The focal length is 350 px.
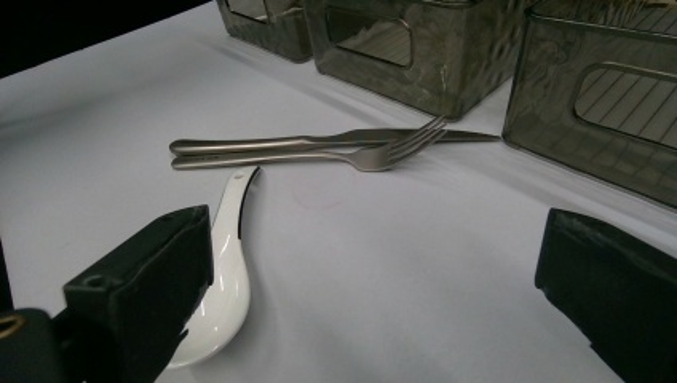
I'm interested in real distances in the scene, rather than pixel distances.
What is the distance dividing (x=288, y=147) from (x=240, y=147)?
36 mm

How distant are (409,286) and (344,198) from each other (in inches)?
2.62

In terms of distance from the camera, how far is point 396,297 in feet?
0.510

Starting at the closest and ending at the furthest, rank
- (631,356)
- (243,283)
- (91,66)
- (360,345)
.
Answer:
(631,356) → (360,345) → (243,283) → (91,66)

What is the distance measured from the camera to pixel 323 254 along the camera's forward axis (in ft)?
0.585

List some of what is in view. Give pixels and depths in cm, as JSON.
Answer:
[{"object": "white spoon", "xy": [227, 270], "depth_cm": 17.0}, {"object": "fork", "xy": [320, 157], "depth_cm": 22.8}, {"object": "knife", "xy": [304, 141], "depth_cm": 23.9}]

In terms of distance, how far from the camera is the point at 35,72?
44.2 centimetres

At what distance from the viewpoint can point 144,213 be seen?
8.80 inches

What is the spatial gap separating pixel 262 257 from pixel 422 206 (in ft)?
0.295

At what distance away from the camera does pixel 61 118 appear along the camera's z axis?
13.39 inches

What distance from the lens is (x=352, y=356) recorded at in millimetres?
141

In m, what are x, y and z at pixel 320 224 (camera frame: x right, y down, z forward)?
(-0.010, 0.018, 0.193)

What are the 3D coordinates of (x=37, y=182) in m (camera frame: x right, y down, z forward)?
(-0.235, -0.007, 0.269)

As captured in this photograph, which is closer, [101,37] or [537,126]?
[537,126]

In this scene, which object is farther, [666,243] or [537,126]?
[537,126]

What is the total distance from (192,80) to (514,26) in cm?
29.2

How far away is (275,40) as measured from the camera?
1.129ft

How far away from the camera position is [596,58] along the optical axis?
15.2 cm
